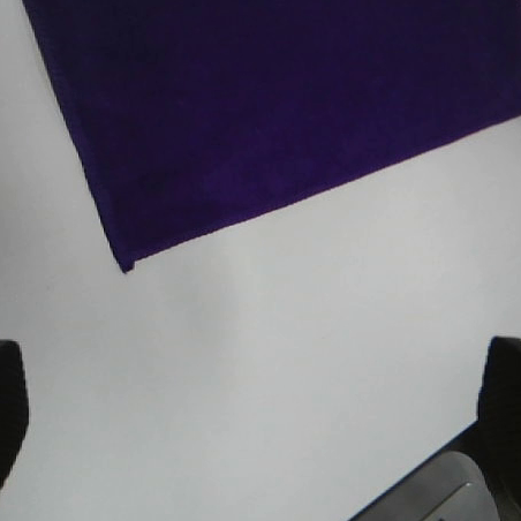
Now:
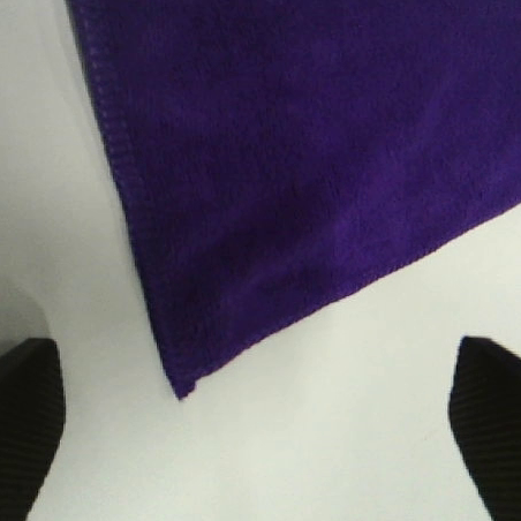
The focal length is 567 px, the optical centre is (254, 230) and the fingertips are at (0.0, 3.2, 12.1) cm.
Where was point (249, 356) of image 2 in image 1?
[172, 254]
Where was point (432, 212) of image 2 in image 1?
[300, 171]
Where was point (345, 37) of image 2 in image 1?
[222, 50]
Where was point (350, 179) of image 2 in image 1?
[230, 147]
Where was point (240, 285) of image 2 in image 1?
[159, 206]
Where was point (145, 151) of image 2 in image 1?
[90, 125]
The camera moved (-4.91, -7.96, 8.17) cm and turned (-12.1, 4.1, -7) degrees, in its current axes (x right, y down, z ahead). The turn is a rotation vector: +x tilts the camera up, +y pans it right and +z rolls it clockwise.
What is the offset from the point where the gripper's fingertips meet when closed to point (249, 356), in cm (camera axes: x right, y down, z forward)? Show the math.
In image 1: (172, 254)
Lens distortion: small
Corrected for the turn = (172, 254) rotated by (12.1, -4.1, 7) degrees = (133, 120)
Disparity in y = 120 - 356 = -236 px
Pixels from centre = 120 - 230 = -110 px
Depth = (focal length × move down - pixels from centre × move ahead) / disparity = (567 × (-7.96) - (-110) × 8.17) / (-236) = (-4513.32 - (-898.7)) / (-236) = -3614.62 / (-236) = 15.3 cm
Right of the camera = (x - centre x) × depth / focal length = (249 - 254) × 15.3 / 567 = -0.1 cm
Down from the camera = (y - centre y) × depth / focal length = (356 - 230) × 15.3 / 567 = 3.4 cm
From the fingertips = (right, down, depth) - fingertips = (-0.1, 3.4, 15.3) - (0.0, 3.2, 12.1) = (-0.1, 0.2, 3.2) cm
Between the fingers? no
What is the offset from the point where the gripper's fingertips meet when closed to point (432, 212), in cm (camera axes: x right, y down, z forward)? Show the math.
In image 1: (300, 171)
Lens distortion: small
Corrected for the turn = (300, 171) rotated by (12.1, -4.1, 7) degrees = (275, 50)
Disparity in y = 50 - 212 = -162 px
Pixels from centre = 50 - 230 = -180 px
Depth = (focal length × move down - pixels from centre × move ahead) / disparity = (567 × (-7.96) - (-180) × 8.17) / (-162) = (-4513.32 - (-1470.6)) / (-162) = -3042.72 / (-162) = 18.8 cm
Right of the camera = (x - centre x) × depth / focal length = (432 - 254) × 18.8 / 567 = 5.9 cm
Down from the camera = (y - centre y) × depth / focal length = (212 - 230) × 18.8 / 567 = -0.6 cm
From the fingertips = (right, down, depth) - fingertips = (5.9, -0.6, 18.8) - (0.0, 3.2, 12.1) = (5.9, -3.8, 6.7) cm
Between the fingers? no
